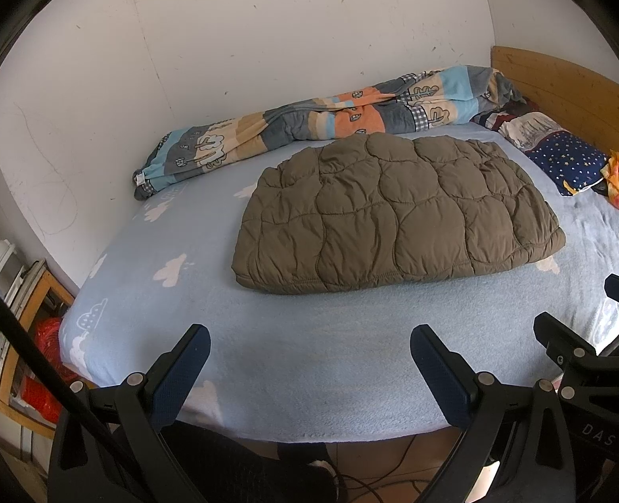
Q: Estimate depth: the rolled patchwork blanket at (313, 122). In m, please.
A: approx. 0.768m
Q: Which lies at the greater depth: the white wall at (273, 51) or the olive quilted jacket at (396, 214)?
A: the white wall
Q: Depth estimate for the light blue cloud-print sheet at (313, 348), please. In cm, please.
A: approx. 28.8cm
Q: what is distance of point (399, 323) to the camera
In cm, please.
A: approx. 28.3cm
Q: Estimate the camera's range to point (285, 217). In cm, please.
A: approx. 34.6cm
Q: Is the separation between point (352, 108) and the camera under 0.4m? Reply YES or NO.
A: NO
